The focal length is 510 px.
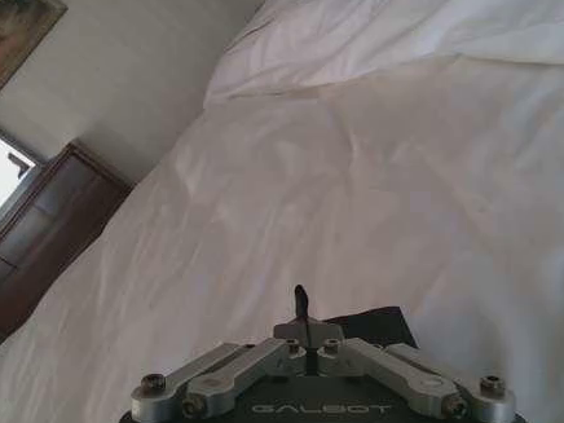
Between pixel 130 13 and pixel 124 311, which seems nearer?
pixel 124 311

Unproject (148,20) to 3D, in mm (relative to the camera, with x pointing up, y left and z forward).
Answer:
(1197, 836, 3166)

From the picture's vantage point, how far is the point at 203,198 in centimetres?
79.4

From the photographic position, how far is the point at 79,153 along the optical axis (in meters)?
2.765

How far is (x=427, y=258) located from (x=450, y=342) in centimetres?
6.5

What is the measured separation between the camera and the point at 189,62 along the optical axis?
10.785 feet

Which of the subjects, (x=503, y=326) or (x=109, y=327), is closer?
(x=503, y=326)

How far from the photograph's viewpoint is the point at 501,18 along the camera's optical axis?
38.2cm

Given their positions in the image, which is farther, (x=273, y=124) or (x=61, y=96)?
(x=61, y=96)

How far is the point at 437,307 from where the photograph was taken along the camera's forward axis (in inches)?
11.51

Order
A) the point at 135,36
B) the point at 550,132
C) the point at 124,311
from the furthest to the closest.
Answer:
the point at 135,36
the point at 124,311
the point at 550,132

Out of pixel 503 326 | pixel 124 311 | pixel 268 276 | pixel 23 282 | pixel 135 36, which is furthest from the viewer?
pixel 135 36

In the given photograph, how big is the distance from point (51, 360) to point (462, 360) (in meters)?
0.811

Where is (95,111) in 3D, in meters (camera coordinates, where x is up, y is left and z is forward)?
(0.622, 1.166, 3.161)

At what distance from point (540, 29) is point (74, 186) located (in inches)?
108.87

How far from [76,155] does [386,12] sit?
253.7 cm

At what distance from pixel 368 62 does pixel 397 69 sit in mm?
37

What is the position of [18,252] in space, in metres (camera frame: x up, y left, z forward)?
(-0.227, 1.436, 2.748)

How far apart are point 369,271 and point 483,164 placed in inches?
4.12

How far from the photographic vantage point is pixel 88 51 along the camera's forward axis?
10.126 ft

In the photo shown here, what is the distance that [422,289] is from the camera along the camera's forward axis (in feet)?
1.014

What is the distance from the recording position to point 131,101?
10.558 ft

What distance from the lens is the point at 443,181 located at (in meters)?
0.356
